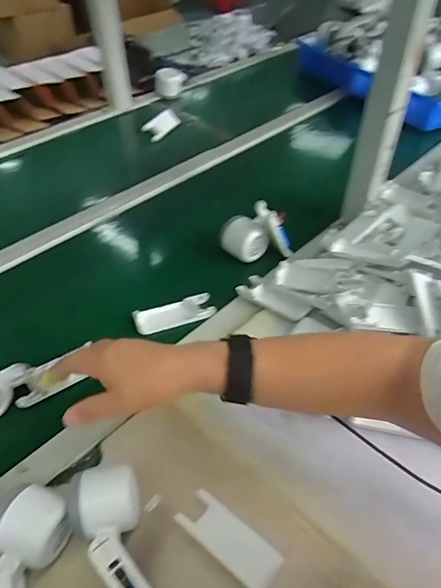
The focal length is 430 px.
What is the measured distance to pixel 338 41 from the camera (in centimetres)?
113.6

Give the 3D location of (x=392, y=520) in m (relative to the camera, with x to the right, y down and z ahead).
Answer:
(0.161, 0.212, 0.391)

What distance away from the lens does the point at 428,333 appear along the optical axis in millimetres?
506

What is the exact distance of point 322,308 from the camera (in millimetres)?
556

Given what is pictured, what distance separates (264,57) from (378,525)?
127.7 centimetres

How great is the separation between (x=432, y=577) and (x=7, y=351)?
56.5 centimetres

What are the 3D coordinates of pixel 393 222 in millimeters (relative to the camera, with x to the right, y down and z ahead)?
(258, -105, 652)

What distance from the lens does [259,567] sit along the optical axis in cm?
36.7

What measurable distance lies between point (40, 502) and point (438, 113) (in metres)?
1.036

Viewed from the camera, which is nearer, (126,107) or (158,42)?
(126,107)

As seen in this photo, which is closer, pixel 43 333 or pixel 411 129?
pixel 43 333

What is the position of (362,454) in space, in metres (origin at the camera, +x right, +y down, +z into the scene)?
(0.139, 0.159, 0.416)

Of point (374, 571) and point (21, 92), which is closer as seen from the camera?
point (374, 571)

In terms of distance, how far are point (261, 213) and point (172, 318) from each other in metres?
0.206

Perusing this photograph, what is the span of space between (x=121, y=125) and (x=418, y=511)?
3.201ft

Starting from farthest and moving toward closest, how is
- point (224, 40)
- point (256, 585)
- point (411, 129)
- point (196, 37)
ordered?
point (196, 37)
point (224, 40)
point (411, 129)
point (256, 585)

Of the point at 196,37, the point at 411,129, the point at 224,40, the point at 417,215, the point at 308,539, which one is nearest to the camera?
the point at 308,539

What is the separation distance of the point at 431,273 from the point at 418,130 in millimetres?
567

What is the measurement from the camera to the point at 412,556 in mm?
374

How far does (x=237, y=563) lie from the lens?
1.212 ft

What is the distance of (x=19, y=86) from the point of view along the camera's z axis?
1.004 meters

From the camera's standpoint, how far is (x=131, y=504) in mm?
387

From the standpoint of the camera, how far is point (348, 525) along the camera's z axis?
399 millimetres
